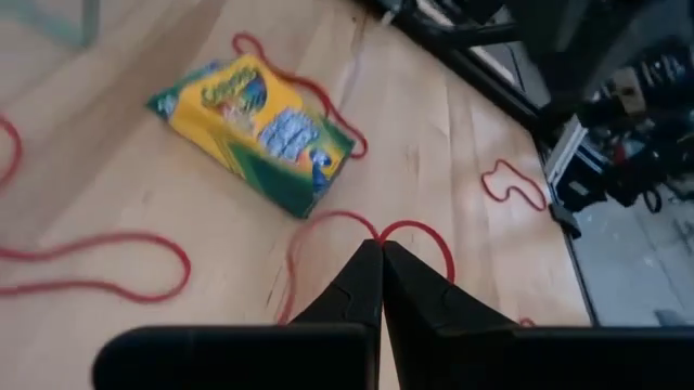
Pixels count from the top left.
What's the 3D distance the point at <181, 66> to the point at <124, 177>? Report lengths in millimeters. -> Roughly 98 millimeters.
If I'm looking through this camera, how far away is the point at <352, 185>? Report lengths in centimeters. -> 27.0 centimeters or so.
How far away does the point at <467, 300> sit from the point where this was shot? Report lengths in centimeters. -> Roughly 6.7 centimeters from the viewpoint.
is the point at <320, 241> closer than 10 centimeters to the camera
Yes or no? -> no
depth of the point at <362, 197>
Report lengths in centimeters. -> Maybe 27.0 centimeters.
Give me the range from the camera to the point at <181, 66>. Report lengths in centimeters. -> Its depth is about 23.6 centimeters.
